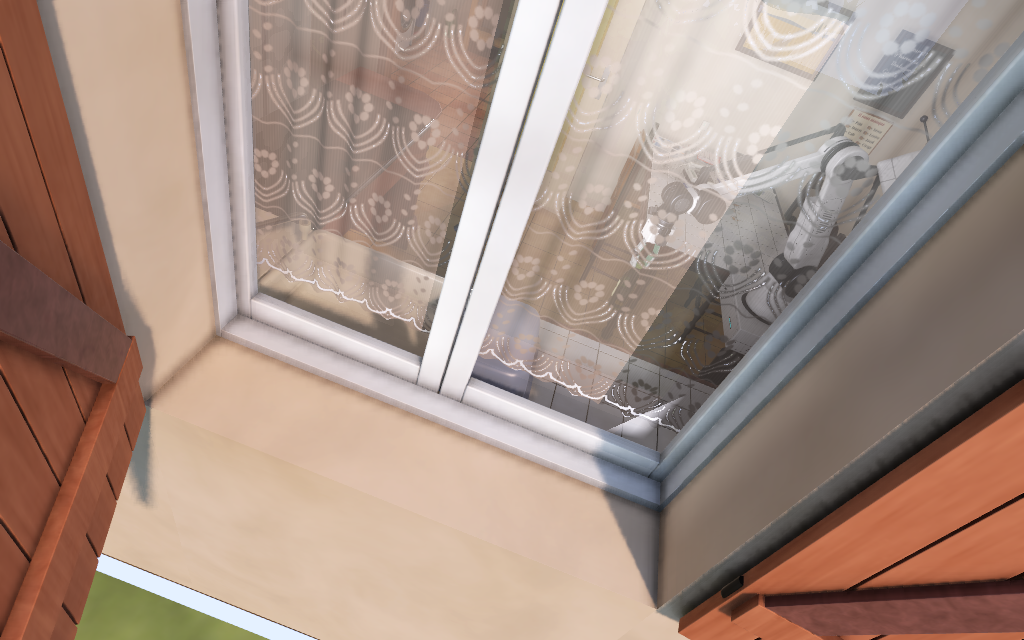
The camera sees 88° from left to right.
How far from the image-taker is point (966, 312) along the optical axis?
0.614 meters

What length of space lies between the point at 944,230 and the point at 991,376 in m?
0.221

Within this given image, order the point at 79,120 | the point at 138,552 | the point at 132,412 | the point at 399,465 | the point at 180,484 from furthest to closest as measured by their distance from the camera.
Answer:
1. the point at 138,552
2. the point at 180,484
3. the point at 399,465
4. the point at 132,412
5. the point at 79,120

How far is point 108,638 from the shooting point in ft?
5.552

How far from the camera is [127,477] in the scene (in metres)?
1.285

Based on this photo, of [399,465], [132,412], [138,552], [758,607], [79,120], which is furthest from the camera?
[138,552]

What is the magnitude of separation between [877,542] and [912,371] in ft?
0.781

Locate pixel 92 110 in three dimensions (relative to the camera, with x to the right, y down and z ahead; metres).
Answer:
(-0.553, -0.276, 0.700)

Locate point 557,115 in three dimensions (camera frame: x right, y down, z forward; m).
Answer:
(0.069, -0.308, 0.801)

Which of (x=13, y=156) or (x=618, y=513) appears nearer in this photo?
(x=13, y=156)

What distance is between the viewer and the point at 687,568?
1.004 m

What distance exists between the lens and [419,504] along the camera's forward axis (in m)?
1.071

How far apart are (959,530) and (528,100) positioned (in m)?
0.802

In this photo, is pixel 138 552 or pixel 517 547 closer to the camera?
pixel 517 547

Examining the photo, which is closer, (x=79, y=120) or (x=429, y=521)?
(x=79, y=120)

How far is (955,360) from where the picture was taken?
60.3 centimetres

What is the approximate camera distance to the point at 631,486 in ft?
4.015

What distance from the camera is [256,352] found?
4.000 feet

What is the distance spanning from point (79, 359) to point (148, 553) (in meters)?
1.248

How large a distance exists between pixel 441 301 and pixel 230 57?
547mm

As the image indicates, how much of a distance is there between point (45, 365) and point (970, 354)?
1050mm

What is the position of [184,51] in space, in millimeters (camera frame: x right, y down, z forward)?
(-500, -410, 811)

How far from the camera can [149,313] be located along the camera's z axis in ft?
3.174
